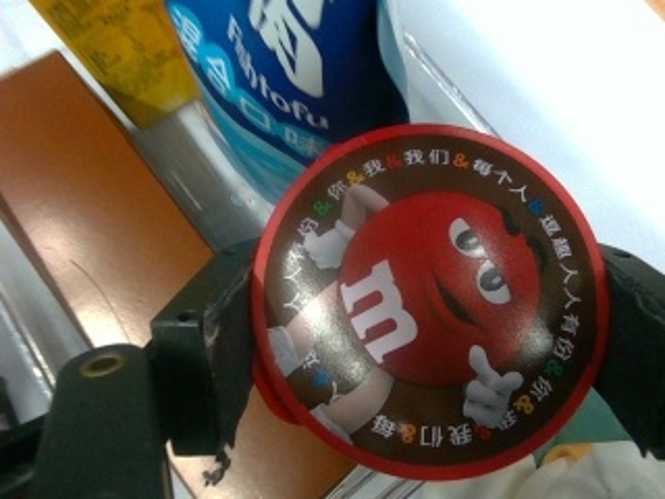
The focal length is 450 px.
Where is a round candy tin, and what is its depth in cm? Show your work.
Pixel: (431, 285)
Endpoints: (254, 302), (605, 302)
Apparent size = 605 - 254 = 351 px
True size: about 6.5 cm
Depth = focal length * true size / apparent size = 450 * 6.5 / 351 = 8.3 cm
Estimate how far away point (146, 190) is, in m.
0.156
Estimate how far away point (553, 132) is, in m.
0.245
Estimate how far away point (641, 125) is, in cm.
24.9
